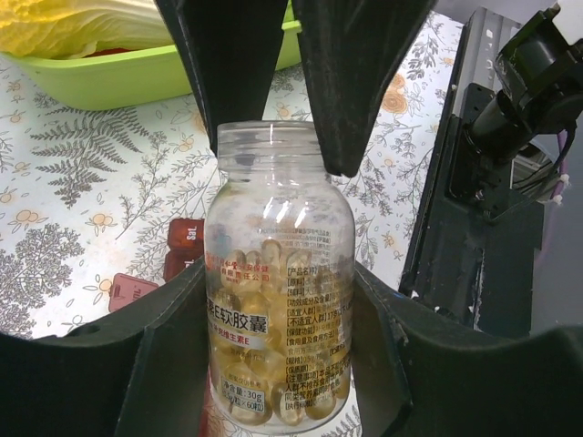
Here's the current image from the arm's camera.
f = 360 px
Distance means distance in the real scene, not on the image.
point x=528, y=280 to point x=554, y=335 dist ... 39.1cm
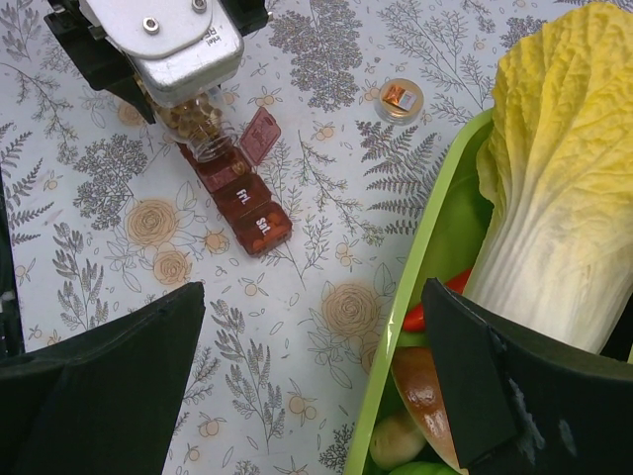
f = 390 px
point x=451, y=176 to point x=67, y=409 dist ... 22.4cm
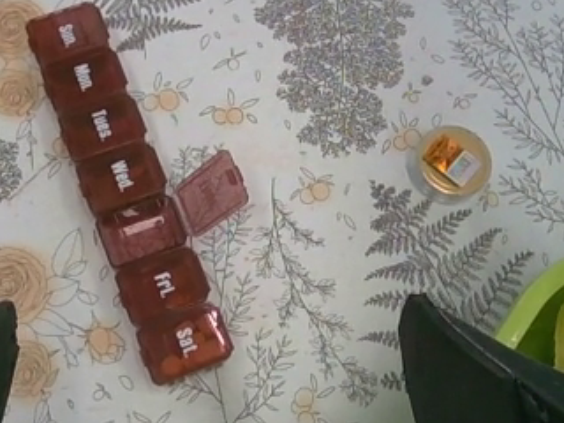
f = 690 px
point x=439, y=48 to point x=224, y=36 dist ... 12.1cm
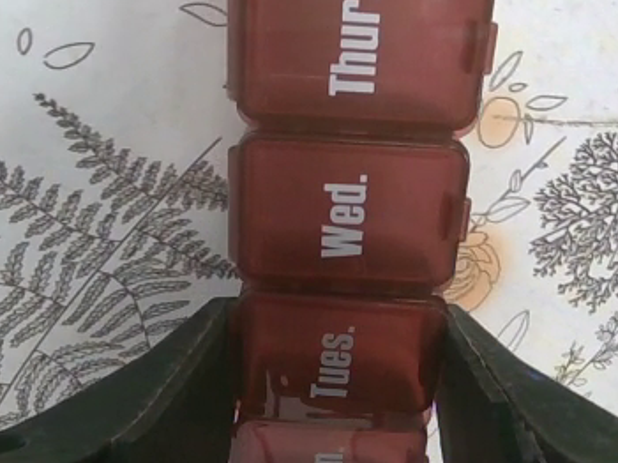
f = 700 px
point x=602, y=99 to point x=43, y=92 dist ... 13.0cm
